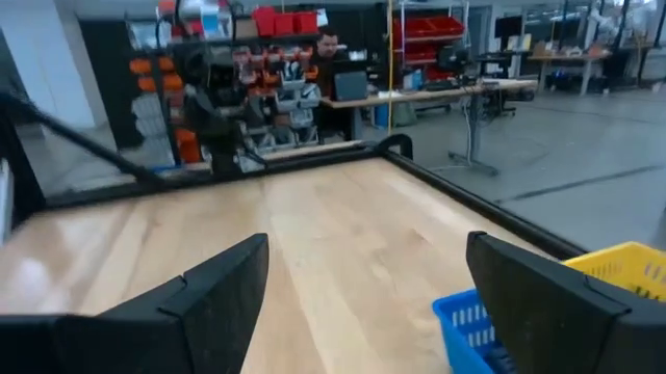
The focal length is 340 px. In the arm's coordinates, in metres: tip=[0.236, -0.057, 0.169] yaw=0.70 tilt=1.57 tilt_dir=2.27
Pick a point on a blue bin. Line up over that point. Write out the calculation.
Blue bin: at (456, 311)
Where the gripper would land: below the image
Offset right in the image ≈ 0.079 m
Offset up in the image ≈ 0.119 m
Image right, in the arm's axes = (cos(yaw), sin(yaw)) = (cos(0.70), sin(0.70)) = (0.765, 0.644)
Image up, in the arm's axes = (-sin(yaw), cos(yaw)) = (-0.644, 0.765)
Move = offset right × image right + offset up × image up = 0.079 × (0.765, 0.644) + 0.119 × (-0.644, 0.765) = (-0.016, 0.142) m
Goal = tip + move = (0.236, -0.057) + (-0.016, 0.142) = (0.220, 0.085) m
Length of the move = √((-0.016)² + 0.142²) = 0.143 m
Lined up before moving (within 0.02 m)? 0.143 ≥ 0.02, so no
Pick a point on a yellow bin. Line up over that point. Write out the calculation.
Yellow bin: at (628, 264)
Where the gripper would land: below the image
Offset right in the image ≈ 0.257 m
Offset up in the image ≈ 0.170 m
Image right, in the arm's axes = (cos(yaw), sin(yaw)) = (cos(0.70), sin(0.70)) = (0.765, 0.644)
Image up, in the arm's axes = (-sin(yaw), cos(yaw)) = (-0.644, 0.765)
Move = offset right × image right + offset up × image up = 0.257 × (0.765, 0.644) + 0.170 × (-0.644, 0.765) = (0.087, 0.296) m
Goal = tip + move = (0.236, -0.057) + (0.087, 0.296) = (0.323, 0.239) m
Length of the move = √(0.087² + 0.296²) = 0.309 m
Lined up before moving (within 0.02 m)? 0.309 ≥ 0.02, so no
